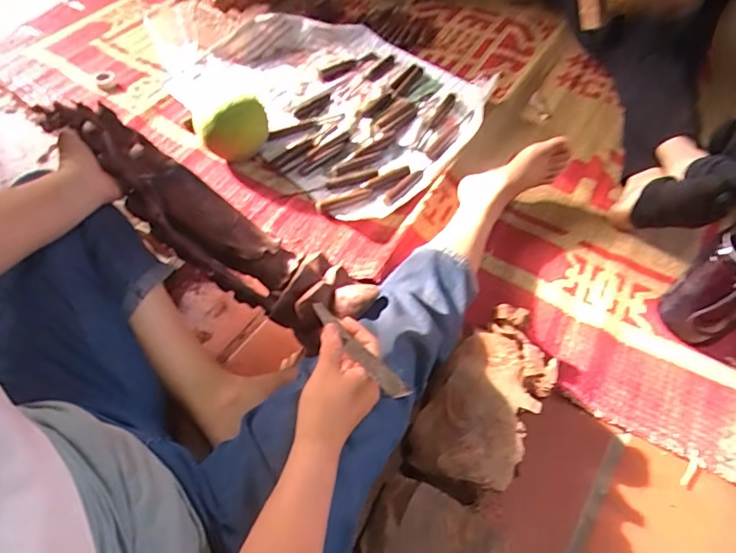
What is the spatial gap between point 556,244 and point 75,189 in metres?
0.716

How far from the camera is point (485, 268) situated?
0.779 m

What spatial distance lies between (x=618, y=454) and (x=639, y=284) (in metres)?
0.282

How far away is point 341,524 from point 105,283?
359mm

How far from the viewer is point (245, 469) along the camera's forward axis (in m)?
0.423

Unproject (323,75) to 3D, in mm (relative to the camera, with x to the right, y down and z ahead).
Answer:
(-103, -468, 1095)

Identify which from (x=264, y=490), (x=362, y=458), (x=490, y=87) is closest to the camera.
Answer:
(x=264, y=490)

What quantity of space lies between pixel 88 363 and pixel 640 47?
101.2 cm

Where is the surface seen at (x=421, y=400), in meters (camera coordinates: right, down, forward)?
(0.067, 0.155, 0.586)

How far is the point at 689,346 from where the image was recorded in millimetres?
687

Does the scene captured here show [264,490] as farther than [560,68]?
No

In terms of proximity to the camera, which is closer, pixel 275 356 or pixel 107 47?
pixel 275 356

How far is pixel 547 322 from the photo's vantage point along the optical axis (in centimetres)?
72.4

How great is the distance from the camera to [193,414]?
540 millimetres

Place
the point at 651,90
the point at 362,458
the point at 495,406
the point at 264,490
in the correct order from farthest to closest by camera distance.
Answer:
the point at 651,90 → the point at 495,406 → the point at 362,458 → the point at 264,490

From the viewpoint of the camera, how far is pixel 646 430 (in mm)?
621

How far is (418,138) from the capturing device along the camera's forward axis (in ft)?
3.136

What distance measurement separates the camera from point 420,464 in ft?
1.754

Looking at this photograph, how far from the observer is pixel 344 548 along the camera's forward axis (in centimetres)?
44.0

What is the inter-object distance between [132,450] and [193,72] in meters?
0.978

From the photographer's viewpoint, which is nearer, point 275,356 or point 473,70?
point 275,356

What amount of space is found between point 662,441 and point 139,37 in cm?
133.8

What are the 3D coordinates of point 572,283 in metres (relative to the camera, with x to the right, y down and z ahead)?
(0.332, 0.011, 0.761)
